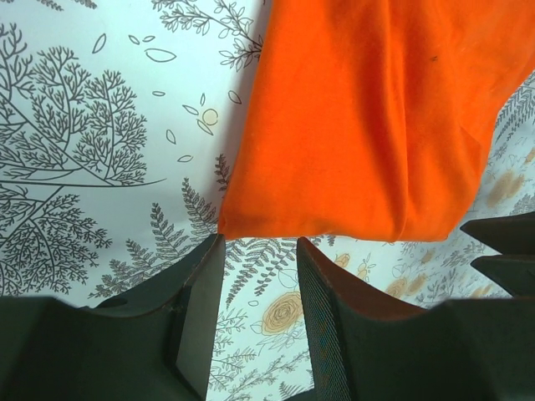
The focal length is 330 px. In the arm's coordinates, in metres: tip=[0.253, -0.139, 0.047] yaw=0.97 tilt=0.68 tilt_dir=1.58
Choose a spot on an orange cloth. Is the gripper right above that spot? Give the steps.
Orange cloth: pixel (379, 95)
Going straight down, the gripper lands at: (243, 230)
Offset right in the image ≈ 0.069 m
Offset up in the image ≈ 0.058 m
Image right, in the arm's axes = (cos(yaw), sin(yaw)) = (cos(0.97), sin(0.97)) = (0.565, 0.825)
Image up, in the arm's axes = (-sin(yaw), cos(yaw)) = (-0.825, 0.565)
Move = offset right × image right + offset up × image up = 0.069 × (0.565, 0.825) + 0.058 × (-0.825, 0.565) = (-0.009, 0.090) m
Target = tip + move = (0.253, -0.139) + (-0.009, 0.090) = (0.244, -0.049) m
Length of the move = √((-0.009)² + 0.090²) = 0.090 m
Lined up (within 0.02 m)? 0.090 ≥ 0.02, so no
